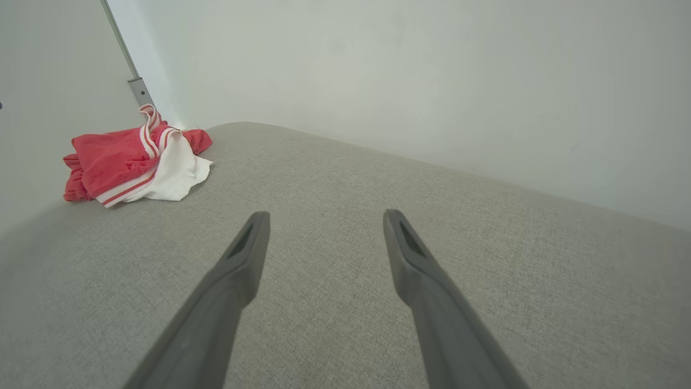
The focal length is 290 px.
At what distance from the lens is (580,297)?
0.189 meters

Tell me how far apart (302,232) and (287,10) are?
1.637ft

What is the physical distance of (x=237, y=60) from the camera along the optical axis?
27.84 inches

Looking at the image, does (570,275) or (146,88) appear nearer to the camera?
(570,275)

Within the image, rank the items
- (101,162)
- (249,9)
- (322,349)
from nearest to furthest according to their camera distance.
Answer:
1. (322,349)
2. (101,162)
3. (249,9)

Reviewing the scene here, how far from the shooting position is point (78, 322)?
8.10 inches

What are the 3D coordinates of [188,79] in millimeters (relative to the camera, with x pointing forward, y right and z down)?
(879, -492, -360)

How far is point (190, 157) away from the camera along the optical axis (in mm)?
380

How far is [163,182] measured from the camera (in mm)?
335

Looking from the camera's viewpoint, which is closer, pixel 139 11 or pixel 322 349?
pixel 322 349

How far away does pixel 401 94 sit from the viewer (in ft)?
1.656

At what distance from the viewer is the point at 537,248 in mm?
230

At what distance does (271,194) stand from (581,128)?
1.344 feet

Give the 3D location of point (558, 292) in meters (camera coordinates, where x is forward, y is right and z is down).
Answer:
(0.193, 0.148, 0.068)

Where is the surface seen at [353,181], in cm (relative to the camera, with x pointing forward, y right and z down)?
(32.6, 0.9, -1.5)

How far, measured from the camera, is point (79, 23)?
29.97 inches

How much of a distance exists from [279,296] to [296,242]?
54 mm

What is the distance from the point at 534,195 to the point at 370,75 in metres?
0.345

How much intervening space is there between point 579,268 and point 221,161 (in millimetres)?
412

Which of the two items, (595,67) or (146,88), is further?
(146,88)

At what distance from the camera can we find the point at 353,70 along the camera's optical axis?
1.763 ft

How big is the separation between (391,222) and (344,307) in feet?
0.376

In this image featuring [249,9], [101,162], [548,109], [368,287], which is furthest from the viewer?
[249,9]
